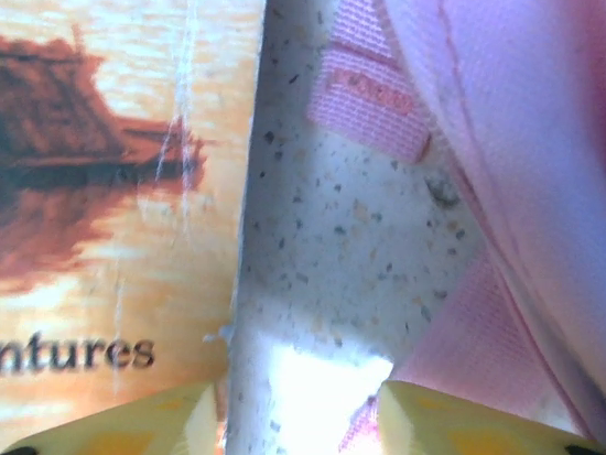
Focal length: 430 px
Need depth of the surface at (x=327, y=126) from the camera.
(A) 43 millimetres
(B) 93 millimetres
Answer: B
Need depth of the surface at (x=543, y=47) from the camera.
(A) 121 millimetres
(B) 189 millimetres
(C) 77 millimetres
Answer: C
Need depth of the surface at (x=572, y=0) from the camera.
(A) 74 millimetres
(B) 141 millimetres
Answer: A
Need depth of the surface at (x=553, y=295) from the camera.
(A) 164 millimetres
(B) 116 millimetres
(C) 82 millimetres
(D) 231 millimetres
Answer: C
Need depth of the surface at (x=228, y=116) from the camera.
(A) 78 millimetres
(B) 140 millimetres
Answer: A
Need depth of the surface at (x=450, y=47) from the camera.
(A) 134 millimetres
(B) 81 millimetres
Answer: B
